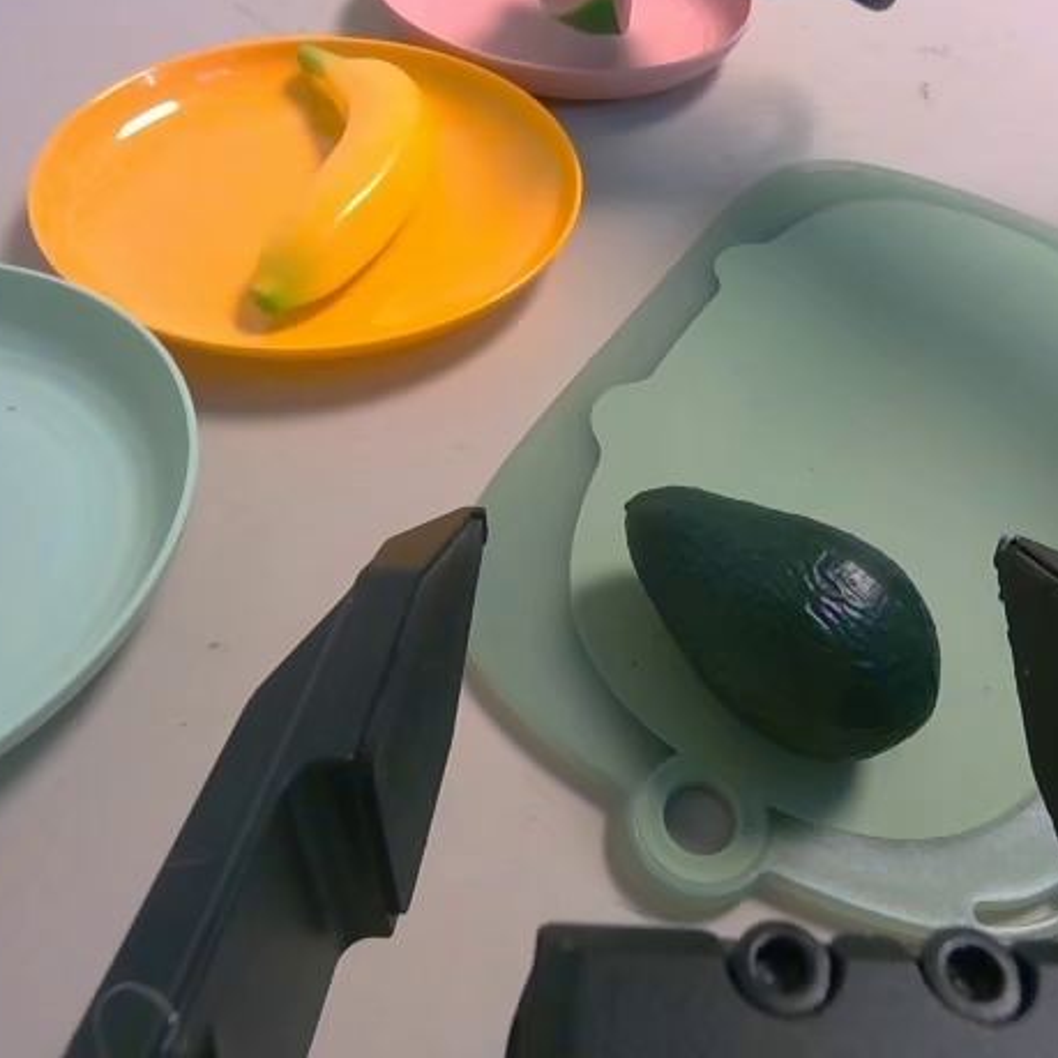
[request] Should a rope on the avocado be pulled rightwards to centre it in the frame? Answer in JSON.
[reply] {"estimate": "no"}
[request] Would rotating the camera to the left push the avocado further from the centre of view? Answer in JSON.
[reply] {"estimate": "yes"}
